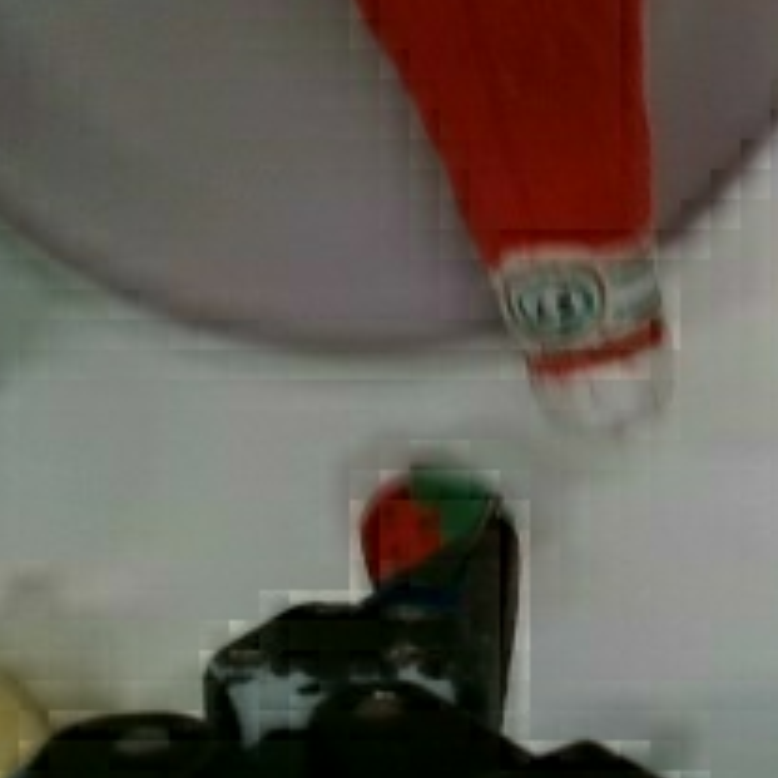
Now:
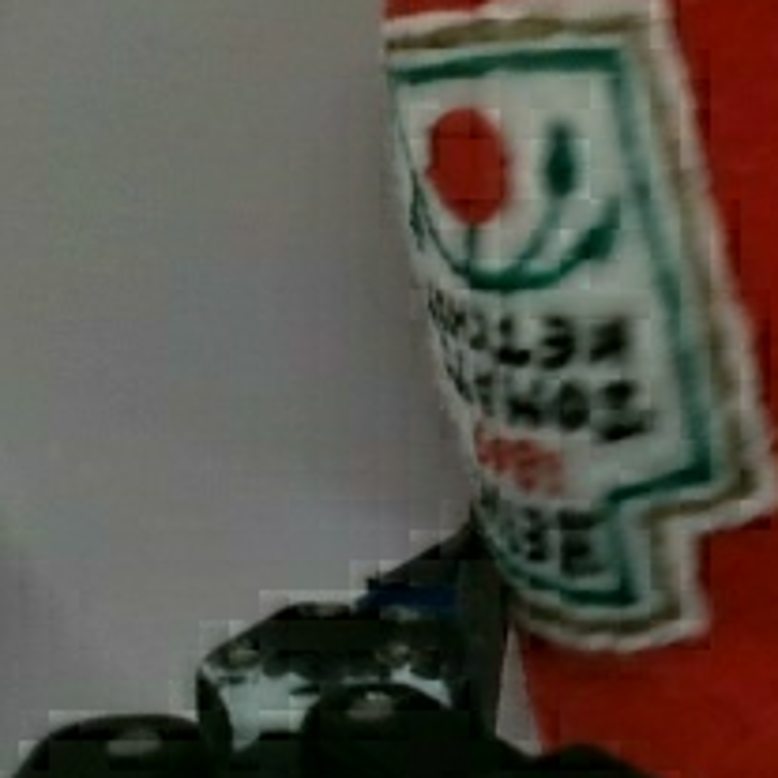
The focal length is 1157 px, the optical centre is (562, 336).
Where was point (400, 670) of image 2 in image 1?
on the gripper
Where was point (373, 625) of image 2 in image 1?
on the gripper
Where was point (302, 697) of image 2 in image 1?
on the gripper
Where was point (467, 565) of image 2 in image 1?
on the gripper
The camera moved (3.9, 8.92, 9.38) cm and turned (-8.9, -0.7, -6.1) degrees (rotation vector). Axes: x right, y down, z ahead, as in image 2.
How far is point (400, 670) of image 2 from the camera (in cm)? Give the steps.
Same point in image 1: it moves with the camera, so can't triangulate
Depth ~ 11.1 cm
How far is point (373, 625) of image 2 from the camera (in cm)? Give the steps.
Same point in image 1: it moves with the camera, so can't triangulate
Depth ~ 12.0 cm
